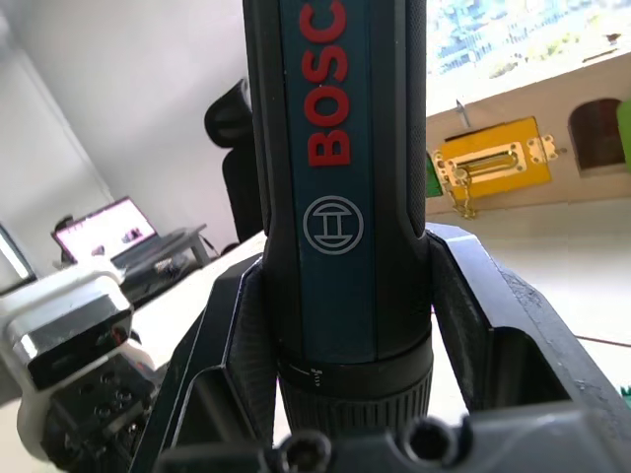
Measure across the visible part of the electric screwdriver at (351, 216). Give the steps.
Actual size ≈ 3.2 cm
Endpoints: (263, 218), (423, 215)
Size in the image = √((423 − 263)² + (218 − 215)²) = 160 px
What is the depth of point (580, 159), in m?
0.366
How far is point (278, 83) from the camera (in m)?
0.067
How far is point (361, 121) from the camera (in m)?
0.067
